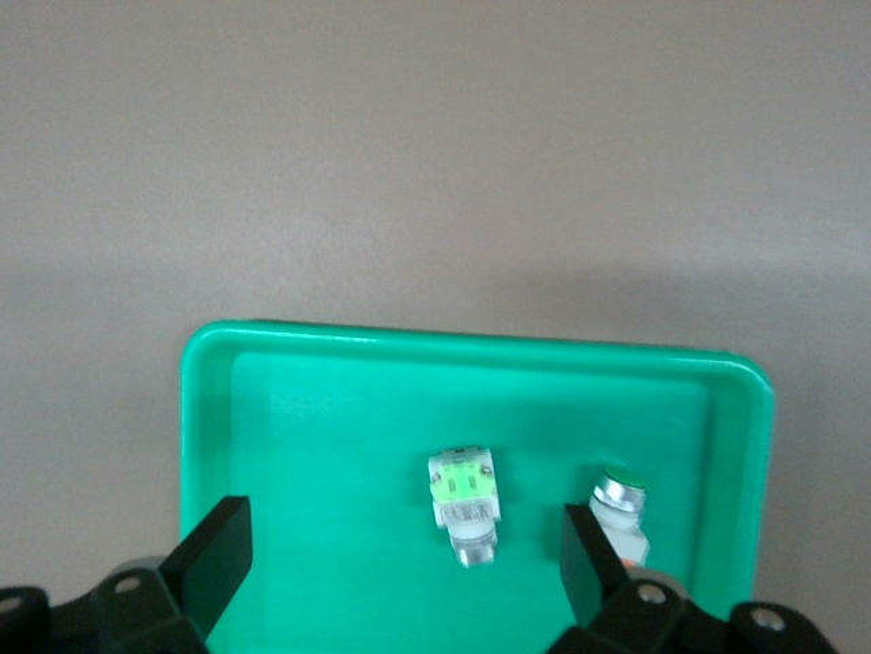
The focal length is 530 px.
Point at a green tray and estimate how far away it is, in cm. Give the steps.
Position in the image: (319, 421)
Endpoints: (181, 487), (762, 487)
Apparent size = 762 - 181 = 581 px
Actual size: about 33.4 cm
Depth = focal length * actual size / apparent size = 530 * 33.4 / 581 = 30.5 cm
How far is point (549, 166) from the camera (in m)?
0.31
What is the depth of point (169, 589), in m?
0.11
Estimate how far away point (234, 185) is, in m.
0.32
